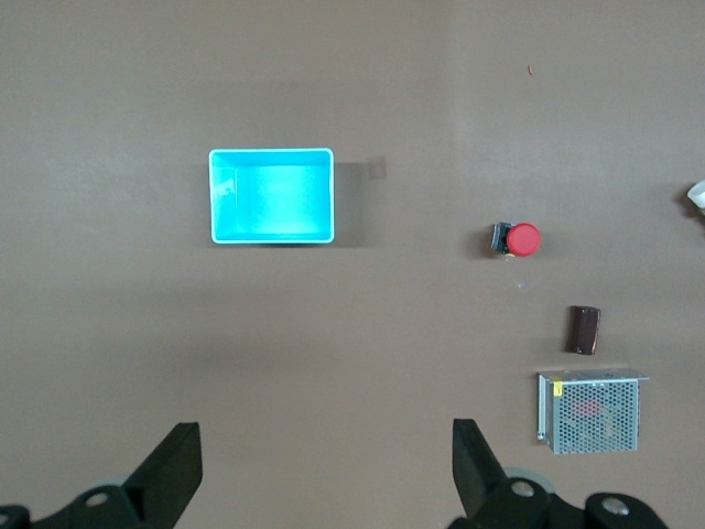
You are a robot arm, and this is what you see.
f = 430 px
Tell me how to nudge the arm so it's aiming right at the red cap. Measure in inches.
About 8.0 in to the right and 2.8 in up.
The red cap — how far ahead of the fingertips along the approach axis in inches?
Around 13.1 in forward.
